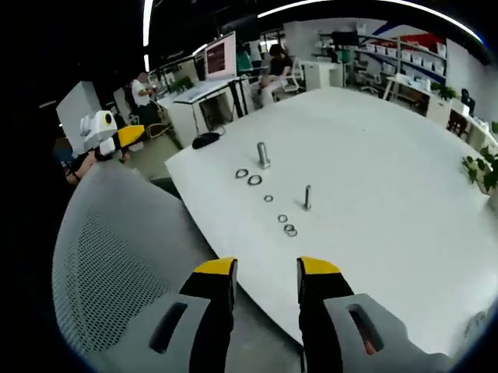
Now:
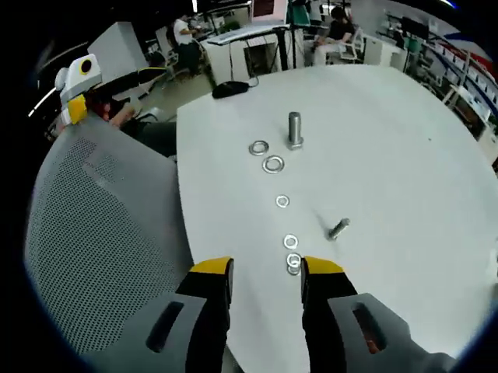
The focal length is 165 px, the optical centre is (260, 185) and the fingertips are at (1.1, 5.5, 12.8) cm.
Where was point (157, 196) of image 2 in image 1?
[172, 228]
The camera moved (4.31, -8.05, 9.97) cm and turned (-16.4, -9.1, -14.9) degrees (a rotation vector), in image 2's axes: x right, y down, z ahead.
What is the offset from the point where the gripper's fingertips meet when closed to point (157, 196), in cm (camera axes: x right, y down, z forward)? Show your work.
Match in image 1: (172, 228)
Lens distortion: too large to triangulate
Depth by eye ≈ 24.2 cm
Right of the camera ≈ -17.7 cm
Down from the camera ≈ 2.0 cm
Offset = (right, down, depth) − fingertips = (-17.7, 2.0, 24.2) − (1.1, 5.5, 12.8) = (-18.8, -3.5, 11.4) cm
Between the fingers? no
